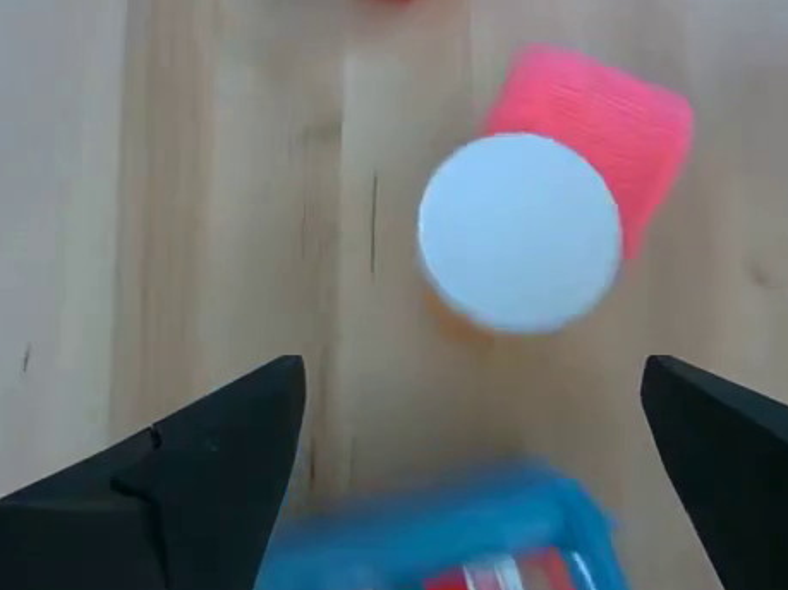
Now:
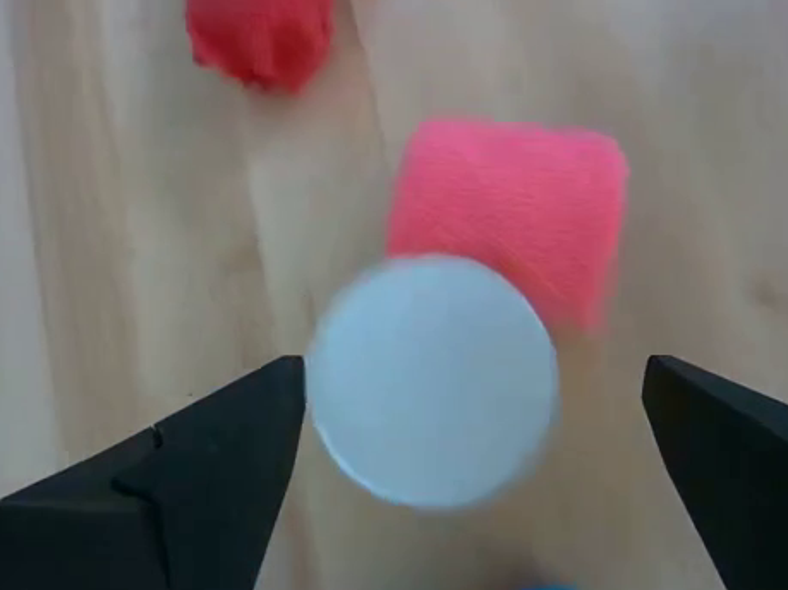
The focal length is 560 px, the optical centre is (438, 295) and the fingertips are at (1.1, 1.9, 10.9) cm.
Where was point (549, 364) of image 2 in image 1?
[612, 251]
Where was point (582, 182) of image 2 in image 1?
[652, 124]
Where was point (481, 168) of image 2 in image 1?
[576, 91]
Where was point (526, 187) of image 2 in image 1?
[606, 115]
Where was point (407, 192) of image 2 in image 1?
[512, 96]
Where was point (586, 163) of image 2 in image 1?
[659, 110]
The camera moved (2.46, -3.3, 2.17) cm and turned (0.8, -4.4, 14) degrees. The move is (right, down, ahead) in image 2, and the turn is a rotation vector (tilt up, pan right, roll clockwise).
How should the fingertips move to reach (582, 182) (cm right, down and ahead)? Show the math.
Same point in image 1: (652, 124)
Lens distortion: small
Without the rotation = (652, 124) rotated by (-0.8, 4.4, -14) degrees = (652, 74)
Shift in y = 74 − 182 = -108 px
Pixels from centre = 74 − 295 = -221 px
Depth = (focal length × move down − pixels from centre × move ahead) ÷ shift = (560 × (-3.3) − (-221) × 2.17) ÷ (-108) = (-1848 − (-479.57)) ÷ (-108) = -1368.43 ÷ (-108) = 12.7 cm
Right of the camera = (x − centre x) × depth ÷ focal length = (582 − 438) × 12.7 ÷ 560 = 3.3 cm
Down from the camera = (y − centre y) × depth ÷ focal length = (182 − 295) × 12.7 ÷ 560 = -2.6 cm
Offset = (right, down, depth) − fingertips = (3.3, -2.6, 12.7) − (1.1, 1.9, 10.9) = (2.2, -4.5, 1.8) cm
Is that point where the fingertips would close? no
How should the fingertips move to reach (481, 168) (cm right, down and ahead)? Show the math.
Same point in image 1: (576, 91)
Lens distortion: small
Without the rotation = (576, 91) rotated by (-0.8, 4.4, -14) degrees = (567, 63)
Shift in y = 63 − 168 = -105 px
Pixels from centre = 63 − 295 = -232 px
Depth = (focal length × move down − pixels from centre × move ahead) ÷ shift = (560 × (-3.3) − (-232) × 2.17) ÷ (-105) = (-1848 − (-503.44)) ÷ (-105) = -1344.56 ÷ (-105) = 12.8 cm
Right of the camera = (x − centre x) × depth ÷ focal length = (481 − 438) × 12.8 ÷ 560 = 1.0 cm
Down from the camera = (y − centre y) × depth ÷ focal length = (168 − 295) × 12.8 ÷ 560 = -2.9 cm
Offset = (right, down, depth) − fingertips = (1.0, -2.9, 12.8) − (1.1, 1.9, 10.9) = (-0.1, -4.8, 1.9) cm
Is that point where the fingertips would close? no
